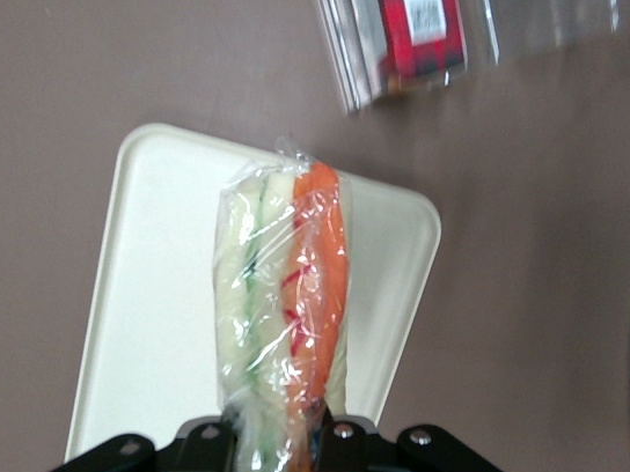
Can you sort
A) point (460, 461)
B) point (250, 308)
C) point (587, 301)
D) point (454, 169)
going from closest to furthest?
point (460, 461) < point (250, 308) < point (454, 169) < point (587, 301)

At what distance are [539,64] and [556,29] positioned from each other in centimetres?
2.8

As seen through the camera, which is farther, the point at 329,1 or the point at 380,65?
the point at 329,1

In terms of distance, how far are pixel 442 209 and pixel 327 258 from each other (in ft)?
0.800

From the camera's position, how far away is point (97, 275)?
1.212 ft

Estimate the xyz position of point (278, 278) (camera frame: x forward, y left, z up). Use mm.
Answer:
(151, 12, -14)

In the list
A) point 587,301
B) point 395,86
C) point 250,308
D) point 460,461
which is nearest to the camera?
point 460,461

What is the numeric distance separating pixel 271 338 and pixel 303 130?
9.78 inches

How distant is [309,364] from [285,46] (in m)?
0.283

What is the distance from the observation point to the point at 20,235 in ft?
1.218

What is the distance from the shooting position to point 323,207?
0.537ft

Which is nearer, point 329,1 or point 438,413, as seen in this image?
point 329,1

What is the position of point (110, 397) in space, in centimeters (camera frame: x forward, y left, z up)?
(39.9, 18.5, -14.7)

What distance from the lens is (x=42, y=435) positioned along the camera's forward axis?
407 mm

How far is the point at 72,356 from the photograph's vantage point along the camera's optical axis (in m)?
0.392

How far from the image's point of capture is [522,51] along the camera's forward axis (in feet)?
1.141

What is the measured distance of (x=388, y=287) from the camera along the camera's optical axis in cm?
38.0

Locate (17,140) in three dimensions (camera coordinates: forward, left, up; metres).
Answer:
(0.357, 0.241, 0.078)

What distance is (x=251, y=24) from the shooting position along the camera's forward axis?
1.125ft

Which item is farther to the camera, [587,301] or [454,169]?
[587,301]

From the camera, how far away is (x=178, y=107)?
1.162 feet

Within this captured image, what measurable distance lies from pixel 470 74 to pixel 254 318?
29.3 centimetres
